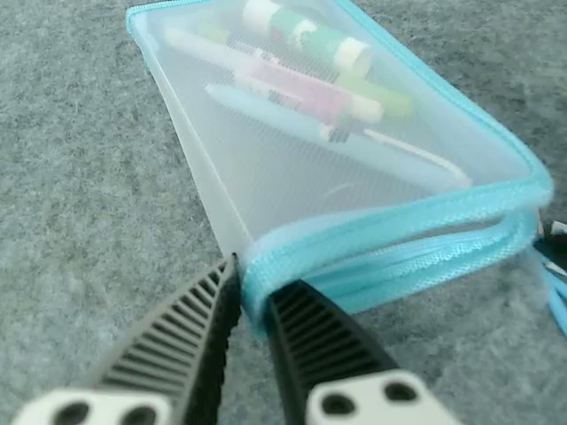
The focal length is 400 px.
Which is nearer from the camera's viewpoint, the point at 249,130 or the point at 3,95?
the point at 249,130

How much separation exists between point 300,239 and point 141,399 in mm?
58

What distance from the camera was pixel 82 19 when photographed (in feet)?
0.942

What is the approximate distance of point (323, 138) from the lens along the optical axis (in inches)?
8.00

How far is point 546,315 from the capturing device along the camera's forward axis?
0.543ft

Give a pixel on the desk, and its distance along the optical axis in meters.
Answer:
(71, 176), 0.237 meters

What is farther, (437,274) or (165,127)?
(165,127)

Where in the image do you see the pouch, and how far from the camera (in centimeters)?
(354, 176), 18.9 centimeters

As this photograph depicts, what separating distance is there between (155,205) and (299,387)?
169 mm

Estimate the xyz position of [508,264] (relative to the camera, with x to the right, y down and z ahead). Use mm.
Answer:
(98, 20, 175)

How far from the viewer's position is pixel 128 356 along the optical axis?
8.5 centimetres

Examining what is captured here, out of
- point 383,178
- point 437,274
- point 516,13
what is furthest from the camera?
point 516,13

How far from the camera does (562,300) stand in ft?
0.548

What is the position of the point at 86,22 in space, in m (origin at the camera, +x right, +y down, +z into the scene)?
(-0.140, -0.140, 0.286)

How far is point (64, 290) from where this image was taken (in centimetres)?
20.9

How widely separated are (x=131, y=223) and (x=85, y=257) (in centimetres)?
2.9

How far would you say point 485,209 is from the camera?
135 mm

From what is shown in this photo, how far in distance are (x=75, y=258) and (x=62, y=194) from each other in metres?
0.042

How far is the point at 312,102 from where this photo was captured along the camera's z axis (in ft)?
0.709
